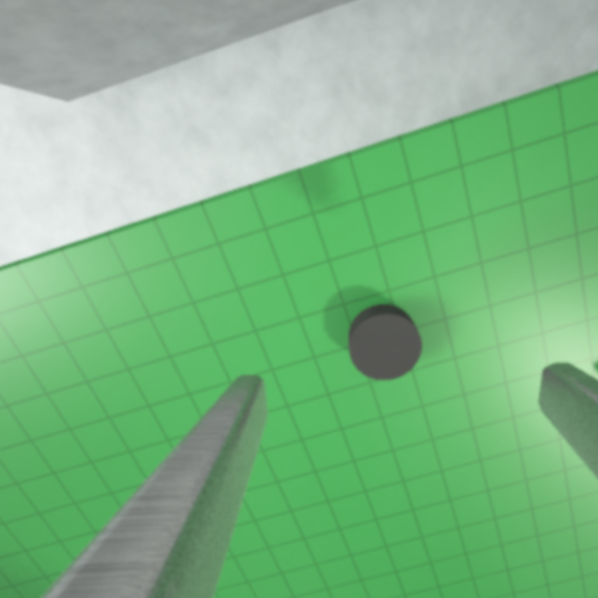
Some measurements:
Depth of the cap at <383, 342> from the viewer in centimeters?
14.6 centimeters
Please identify which of the spot at pixel <390, 150> and the spot at pixel <237, 147> is nearest the camera.
the spot at pixel <390, 150>
Work out how far the spot at pixel <22, 2> is from the camera's viewpoint. I need it in centimeters.
45.0 centimeters
